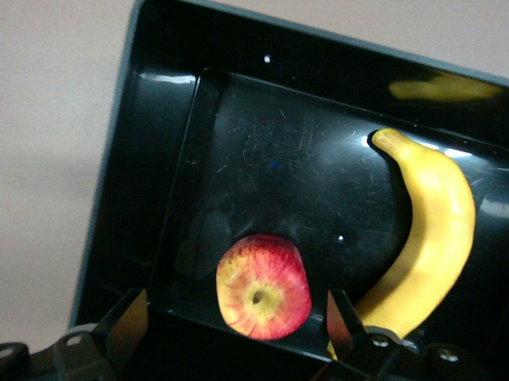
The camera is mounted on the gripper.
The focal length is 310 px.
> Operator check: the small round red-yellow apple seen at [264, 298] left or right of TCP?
right
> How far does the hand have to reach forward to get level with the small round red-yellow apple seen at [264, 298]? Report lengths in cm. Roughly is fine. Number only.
4
